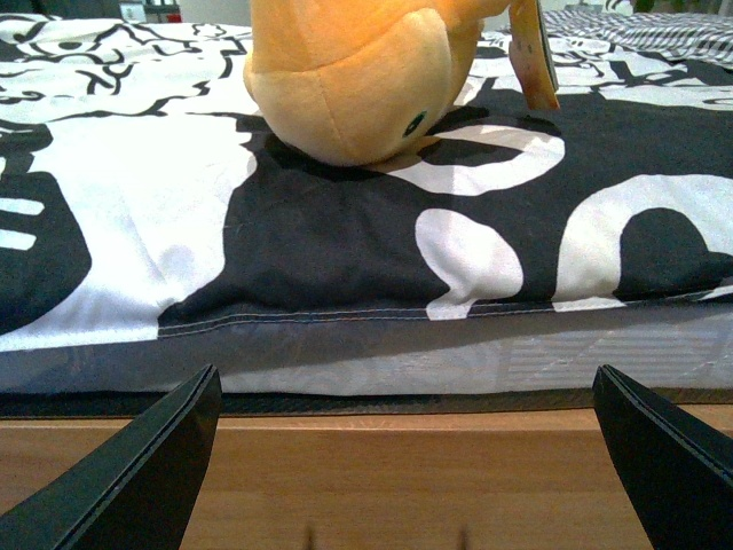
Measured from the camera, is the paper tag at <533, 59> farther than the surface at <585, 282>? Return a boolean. true
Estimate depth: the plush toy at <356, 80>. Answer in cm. Seen from the camera, the plush toy at <356, 80> lies at a depth of 18.3 centimeters.
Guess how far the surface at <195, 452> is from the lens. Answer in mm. The estimated depth of the surface at <195, 452> from the camera is 87 millimeters.
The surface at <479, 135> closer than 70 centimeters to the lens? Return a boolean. true
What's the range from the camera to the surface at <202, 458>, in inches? In this image, the depth of the surface at <202, 458> is roughly 3.5 inches.
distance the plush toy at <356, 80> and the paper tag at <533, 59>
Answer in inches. Taking depth into account, the plush toy at <356, 80> and the paper tag at <533, 59> are 6.2 inches apart.
